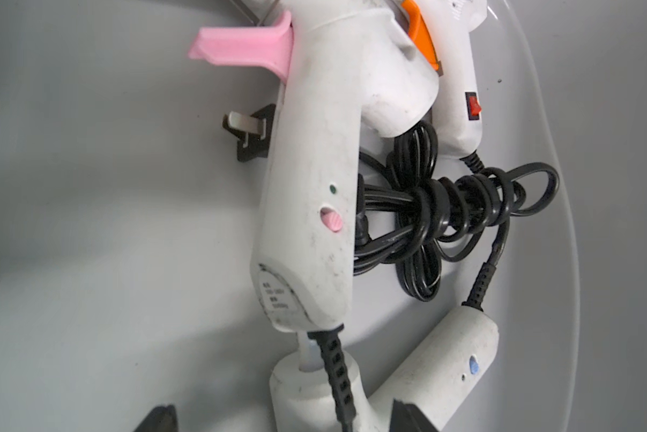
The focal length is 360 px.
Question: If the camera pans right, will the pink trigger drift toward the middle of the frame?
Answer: No

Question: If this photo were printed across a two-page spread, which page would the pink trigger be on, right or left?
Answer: Left

